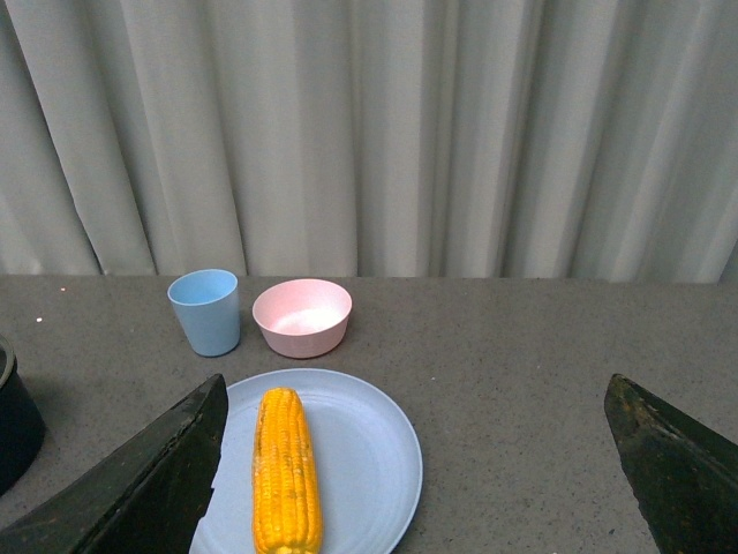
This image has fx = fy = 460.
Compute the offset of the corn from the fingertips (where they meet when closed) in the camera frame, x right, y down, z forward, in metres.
(-0.064, 0.141, 0.215)

